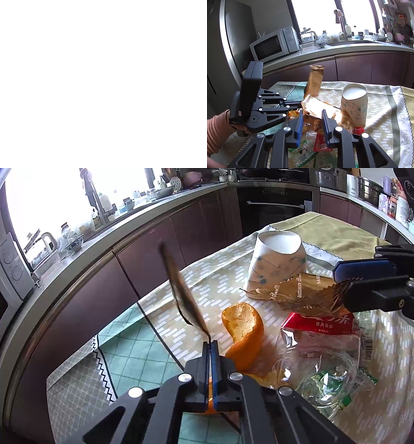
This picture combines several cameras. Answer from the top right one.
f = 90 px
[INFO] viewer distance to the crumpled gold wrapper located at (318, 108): 144mm
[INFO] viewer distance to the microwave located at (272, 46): 703mm
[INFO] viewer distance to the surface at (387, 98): 195mm
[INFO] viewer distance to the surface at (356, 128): 133mm
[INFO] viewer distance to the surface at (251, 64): 124mm
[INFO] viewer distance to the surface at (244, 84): 93mm
